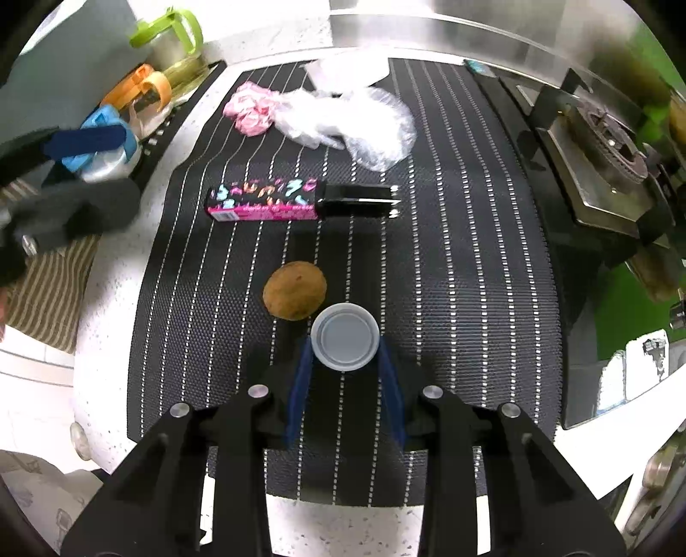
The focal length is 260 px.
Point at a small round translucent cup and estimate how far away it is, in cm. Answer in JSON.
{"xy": [344, 336], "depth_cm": 12.1}
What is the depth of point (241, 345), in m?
0.14
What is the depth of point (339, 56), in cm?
16.8
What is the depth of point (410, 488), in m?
0.11
